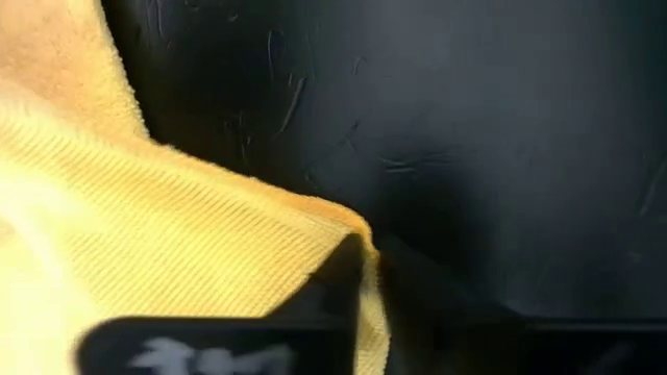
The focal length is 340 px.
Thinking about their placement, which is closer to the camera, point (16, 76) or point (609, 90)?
point (609, 90)

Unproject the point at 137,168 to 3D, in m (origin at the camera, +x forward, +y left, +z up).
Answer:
(0.115, 0.068, 0.007)

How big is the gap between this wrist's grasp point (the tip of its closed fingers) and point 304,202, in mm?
24

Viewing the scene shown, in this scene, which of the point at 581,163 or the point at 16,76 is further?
the point at 16,76

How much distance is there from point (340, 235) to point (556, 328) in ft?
0.251

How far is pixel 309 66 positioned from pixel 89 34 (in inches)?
3.34

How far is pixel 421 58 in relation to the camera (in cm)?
10.5

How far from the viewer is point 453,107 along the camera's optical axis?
0.103 m

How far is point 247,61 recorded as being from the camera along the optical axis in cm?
11.7

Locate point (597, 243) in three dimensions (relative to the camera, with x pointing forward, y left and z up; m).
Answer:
(0.096, -0.076, -0.016)

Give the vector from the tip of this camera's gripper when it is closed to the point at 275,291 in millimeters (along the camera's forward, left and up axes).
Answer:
(2, 30, -16)

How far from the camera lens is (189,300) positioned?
11.5 cm

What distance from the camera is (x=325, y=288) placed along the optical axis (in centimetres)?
6.7

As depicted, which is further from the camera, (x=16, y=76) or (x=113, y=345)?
(x=16, y=76)

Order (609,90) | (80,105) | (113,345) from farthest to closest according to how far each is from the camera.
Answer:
(80,105) → (609,90) → (113,345)

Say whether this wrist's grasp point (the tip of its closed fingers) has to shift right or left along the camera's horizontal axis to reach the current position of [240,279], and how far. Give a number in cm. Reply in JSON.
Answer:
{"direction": "left", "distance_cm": 4.2}

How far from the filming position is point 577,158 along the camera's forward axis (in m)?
0.097

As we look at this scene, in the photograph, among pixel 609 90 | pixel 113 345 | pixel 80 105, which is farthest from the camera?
pixel 80 105

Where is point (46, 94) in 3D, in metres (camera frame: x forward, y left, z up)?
(0.123, 0.106, 0.035)

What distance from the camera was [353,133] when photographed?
0.109 metres

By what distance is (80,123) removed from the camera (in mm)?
119

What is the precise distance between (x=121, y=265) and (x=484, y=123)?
0.130m

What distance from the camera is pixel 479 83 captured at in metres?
0.102

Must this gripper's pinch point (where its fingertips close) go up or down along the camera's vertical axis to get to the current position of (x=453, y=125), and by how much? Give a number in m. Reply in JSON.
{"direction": "up", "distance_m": 0.038}

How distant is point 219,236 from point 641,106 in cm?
13.3

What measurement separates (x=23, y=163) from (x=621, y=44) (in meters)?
0.192

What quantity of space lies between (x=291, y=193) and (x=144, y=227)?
0.053m
